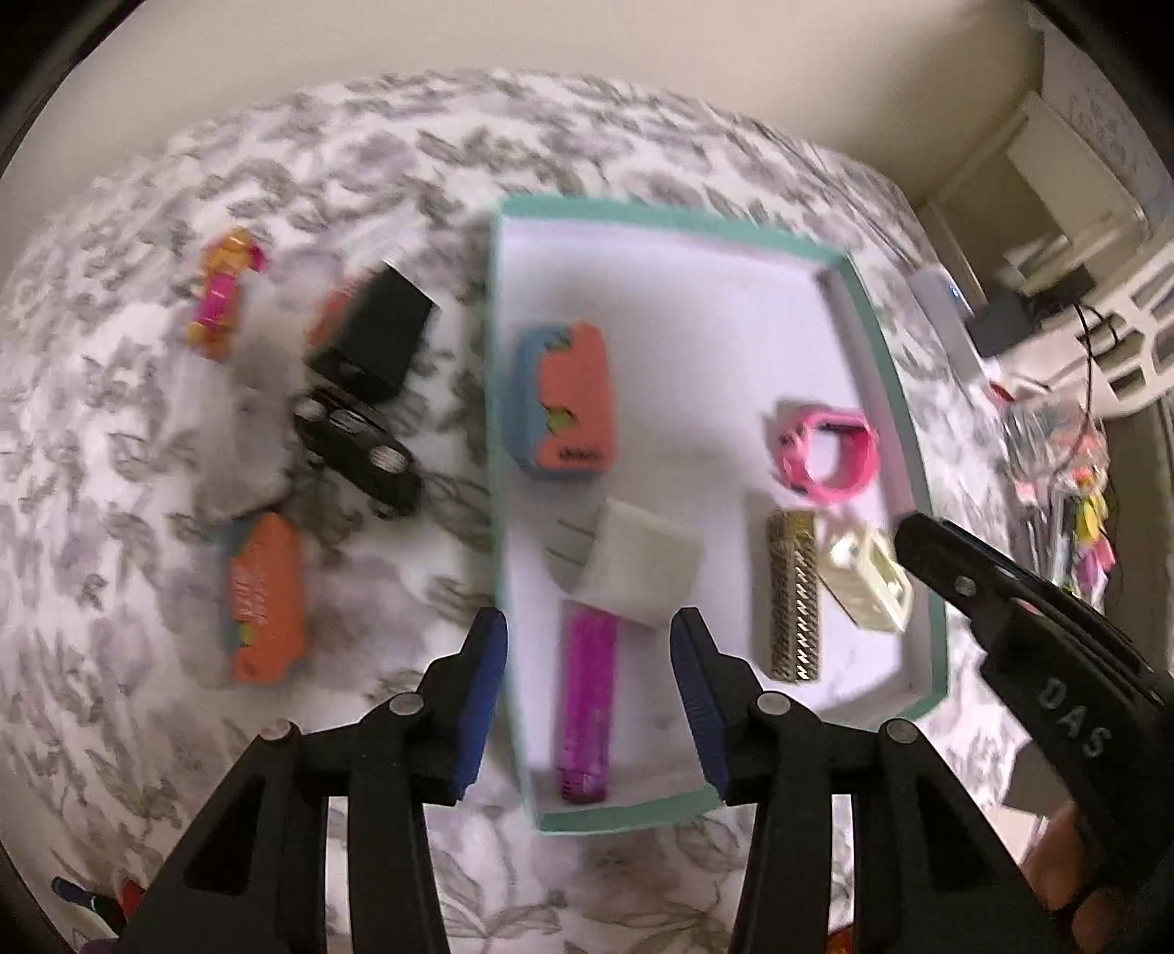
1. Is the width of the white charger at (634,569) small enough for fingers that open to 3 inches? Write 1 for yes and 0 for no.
1
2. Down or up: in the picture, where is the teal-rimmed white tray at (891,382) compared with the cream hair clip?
up
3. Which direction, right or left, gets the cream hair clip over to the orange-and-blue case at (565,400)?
left
